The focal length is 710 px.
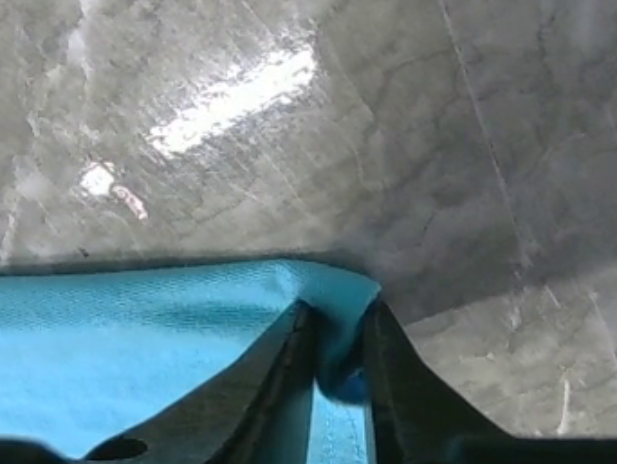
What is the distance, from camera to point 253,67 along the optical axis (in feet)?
0.375

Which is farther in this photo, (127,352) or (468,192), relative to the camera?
(127,352)

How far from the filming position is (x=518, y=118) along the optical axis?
0.364 feet

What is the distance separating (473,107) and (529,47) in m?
0.013

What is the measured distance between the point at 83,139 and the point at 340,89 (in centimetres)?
5.0

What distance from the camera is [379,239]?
0.441 feet

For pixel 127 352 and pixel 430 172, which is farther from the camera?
pixel 127 352

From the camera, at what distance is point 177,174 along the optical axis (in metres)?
0.133

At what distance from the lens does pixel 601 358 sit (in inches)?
5.73

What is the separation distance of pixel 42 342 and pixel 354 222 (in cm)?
8.1

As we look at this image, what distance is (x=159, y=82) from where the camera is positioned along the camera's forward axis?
4.73 inches

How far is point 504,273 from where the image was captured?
5.29 inches

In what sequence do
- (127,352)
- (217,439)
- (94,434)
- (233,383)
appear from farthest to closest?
(94,434), (127,352), (233,383), (217,439)

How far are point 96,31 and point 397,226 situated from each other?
0.061 metres

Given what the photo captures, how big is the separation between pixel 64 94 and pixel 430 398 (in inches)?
3.19

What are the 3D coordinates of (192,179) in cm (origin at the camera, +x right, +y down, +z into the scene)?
(-2.1, -1.0, 13.3)

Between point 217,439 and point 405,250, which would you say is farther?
point 405,250

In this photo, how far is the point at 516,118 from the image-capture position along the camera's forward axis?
0.111 meters

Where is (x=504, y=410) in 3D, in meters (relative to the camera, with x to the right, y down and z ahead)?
(0.046, 0.042, 0.164)

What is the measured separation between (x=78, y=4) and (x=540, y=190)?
0.081 metres

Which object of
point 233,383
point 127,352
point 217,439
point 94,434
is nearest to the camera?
point 217,439

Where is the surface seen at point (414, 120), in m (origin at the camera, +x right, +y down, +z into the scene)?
(0.017, -0.018, 0.115)

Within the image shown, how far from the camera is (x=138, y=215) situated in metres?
0.143
